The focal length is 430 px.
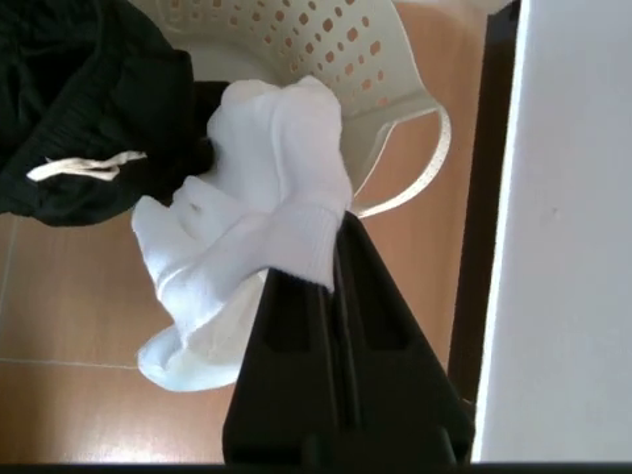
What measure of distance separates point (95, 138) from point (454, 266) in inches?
28.74

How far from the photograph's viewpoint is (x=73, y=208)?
377 millimetres

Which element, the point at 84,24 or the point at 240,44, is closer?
the point at 84,24

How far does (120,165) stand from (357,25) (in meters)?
0.36

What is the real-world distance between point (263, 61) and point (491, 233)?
533mm

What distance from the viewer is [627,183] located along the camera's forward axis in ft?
2.07

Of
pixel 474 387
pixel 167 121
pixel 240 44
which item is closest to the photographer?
pixel 167 121

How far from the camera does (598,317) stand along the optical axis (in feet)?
2.11

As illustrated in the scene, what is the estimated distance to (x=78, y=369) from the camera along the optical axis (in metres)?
0.67

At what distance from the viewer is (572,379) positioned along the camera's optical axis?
0.67 metres

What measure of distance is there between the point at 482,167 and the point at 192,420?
736 millimetres

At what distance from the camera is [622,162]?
0.64m

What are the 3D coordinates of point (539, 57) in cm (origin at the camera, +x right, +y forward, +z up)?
(41.3, 81.7, 33.4)

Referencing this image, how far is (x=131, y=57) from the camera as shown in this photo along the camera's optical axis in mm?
359

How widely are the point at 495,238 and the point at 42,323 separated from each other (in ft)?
2.67

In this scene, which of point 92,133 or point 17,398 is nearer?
point 92,133

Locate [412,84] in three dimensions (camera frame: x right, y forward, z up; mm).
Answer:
(110, 499, 175)

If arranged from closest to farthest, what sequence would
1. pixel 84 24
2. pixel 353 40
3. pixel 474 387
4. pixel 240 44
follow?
pixel 84 24, pixel 353 40, pixel 240 44, pixel 474 387

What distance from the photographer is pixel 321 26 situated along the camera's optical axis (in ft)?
1.97

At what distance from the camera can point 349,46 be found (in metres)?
0.58

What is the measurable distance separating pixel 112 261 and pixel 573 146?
2.563 ft

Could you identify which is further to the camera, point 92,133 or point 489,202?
point 489,202

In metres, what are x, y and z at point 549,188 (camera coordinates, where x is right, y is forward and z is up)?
(0.398, 0.756, 0.083)
